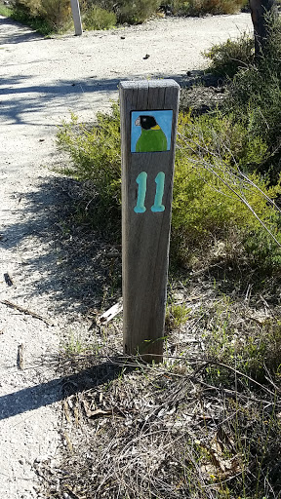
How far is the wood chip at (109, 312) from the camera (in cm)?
305.0
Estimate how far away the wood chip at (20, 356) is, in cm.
277.1
